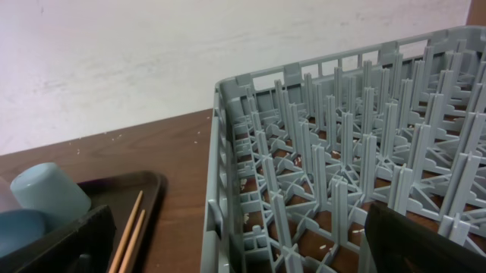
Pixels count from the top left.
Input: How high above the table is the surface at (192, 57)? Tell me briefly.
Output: Its height is 0.129 m.
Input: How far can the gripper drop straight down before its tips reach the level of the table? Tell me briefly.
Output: The drop is 0.163 m.
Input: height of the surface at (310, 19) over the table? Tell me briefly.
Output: It's 0.150 m up.
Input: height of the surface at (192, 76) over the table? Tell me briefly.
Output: Its height is 0.088 m.
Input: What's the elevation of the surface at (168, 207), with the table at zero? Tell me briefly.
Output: It's 0.000 m up.
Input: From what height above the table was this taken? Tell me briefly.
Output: The camera is at 0.240 m.
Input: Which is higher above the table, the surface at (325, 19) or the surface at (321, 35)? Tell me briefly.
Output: It's the surface at (325, 19).
